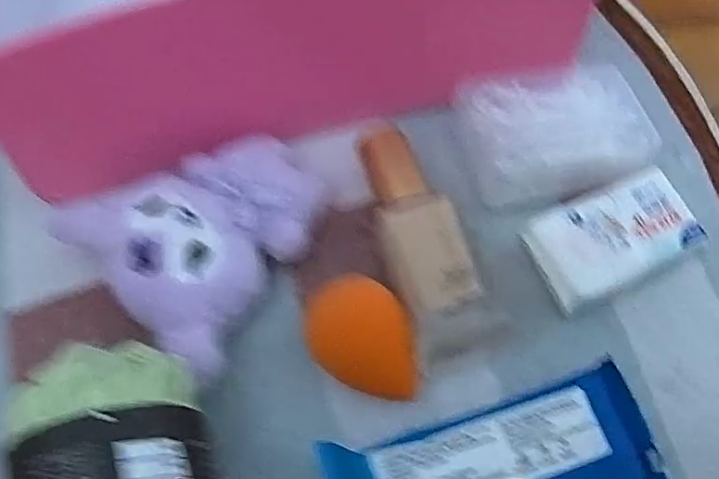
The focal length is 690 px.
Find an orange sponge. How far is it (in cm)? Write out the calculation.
Location: (359, 331)
Edges: (351, 273), (367, 393)
Apparent size = √((367 - 351)² + (393 - 273)²) = 121 px
Actual size ≈ 4.7 cm
Distance from the camera = focal length · actual size / apparent size = 690 · 4.7 / 121 = 26.8 cm
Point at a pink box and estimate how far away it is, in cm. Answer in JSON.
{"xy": [301, 5], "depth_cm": 25.2}
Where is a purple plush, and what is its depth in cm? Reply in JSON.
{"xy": [178, 247], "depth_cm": 27.2}
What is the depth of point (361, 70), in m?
0.297
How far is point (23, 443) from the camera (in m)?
0.212
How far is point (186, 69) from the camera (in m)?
0.268
